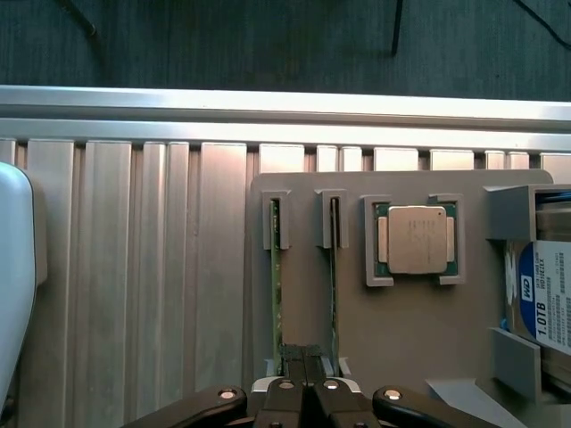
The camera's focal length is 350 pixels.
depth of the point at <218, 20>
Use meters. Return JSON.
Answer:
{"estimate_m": 1.085}
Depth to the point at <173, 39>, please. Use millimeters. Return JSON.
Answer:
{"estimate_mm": 1077}
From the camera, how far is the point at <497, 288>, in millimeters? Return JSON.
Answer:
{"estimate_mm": 237}
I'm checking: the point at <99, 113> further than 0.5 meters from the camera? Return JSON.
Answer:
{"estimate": false}
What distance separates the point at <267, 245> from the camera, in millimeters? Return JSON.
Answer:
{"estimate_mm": 216}
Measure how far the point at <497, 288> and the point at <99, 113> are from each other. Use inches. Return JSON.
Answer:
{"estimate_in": 11.8}
